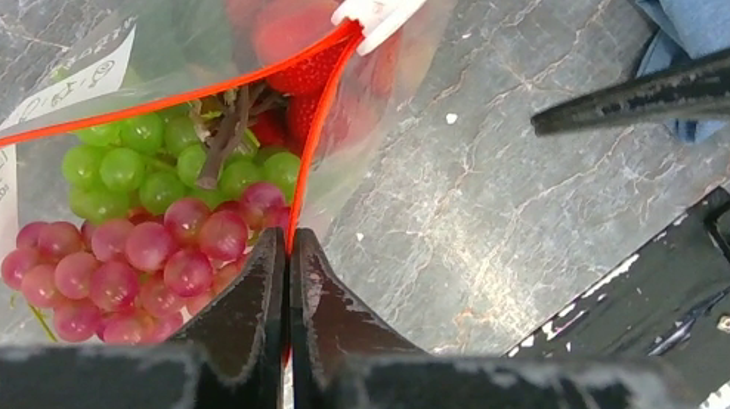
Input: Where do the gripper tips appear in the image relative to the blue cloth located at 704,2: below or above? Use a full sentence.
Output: The gripper tips appear below the blue cloth located at 704,2 in the image.
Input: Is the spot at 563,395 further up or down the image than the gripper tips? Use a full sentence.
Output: In the image, the spot at 563,395 appears further down.
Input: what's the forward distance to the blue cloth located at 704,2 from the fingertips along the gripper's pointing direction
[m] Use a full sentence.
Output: The axial distance from the jaws to the blue cloth located at 704,2 is 0.210 m.
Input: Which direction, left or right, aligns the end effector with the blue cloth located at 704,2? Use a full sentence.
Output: The lateral correction needed for the blue cloth located at 704,2 is to the right.
